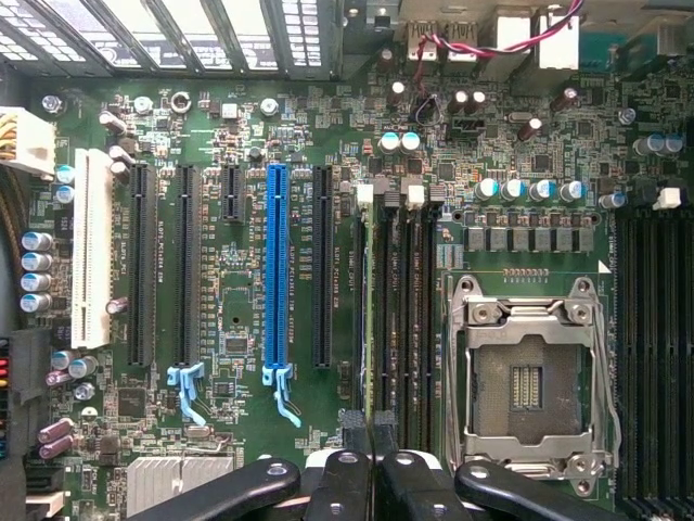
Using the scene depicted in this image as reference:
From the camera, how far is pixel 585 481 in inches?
7.91

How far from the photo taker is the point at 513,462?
0.20m

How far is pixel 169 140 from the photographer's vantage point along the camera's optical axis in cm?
20.0

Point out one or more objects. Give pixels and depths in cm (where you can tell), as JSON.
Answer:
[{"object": "CPU socket", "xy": [528, 381], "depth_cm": 20.1}, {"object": "motherboard", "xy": [227, 141], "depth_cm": 20.1}, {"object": "ram", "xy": [370, 315]}]

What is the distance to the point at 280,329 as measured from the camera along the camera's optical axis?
193 millimetres

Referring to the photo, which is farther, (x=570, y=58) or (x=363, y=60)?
(x=363, y=60)

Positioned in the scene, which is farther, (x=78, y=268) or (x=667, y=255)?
(x=667, y=255)

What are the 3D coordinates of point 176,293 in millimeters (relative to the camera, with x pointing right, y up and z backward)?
(-78, -13, -197)

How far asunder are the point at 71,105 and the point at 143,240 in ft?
0.25

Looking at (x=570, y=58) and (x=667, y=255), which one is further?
(x=667, y=255)

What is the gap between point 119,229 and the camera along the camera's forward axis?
0.20m

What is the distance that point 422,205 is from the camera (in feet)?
0.61

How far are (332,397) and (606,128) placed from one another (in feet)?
0.61

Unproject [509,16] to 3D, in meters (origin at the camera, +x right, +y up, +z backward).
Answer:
(0.068, 0.104, -0.177)

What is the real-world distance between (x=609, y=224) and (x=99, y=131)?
24.8 centimetres

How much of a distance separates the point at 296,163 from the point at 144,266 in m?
0.08

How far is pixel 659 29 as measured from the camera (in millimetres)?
185

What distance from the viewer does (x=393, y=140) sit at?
0.20 metres
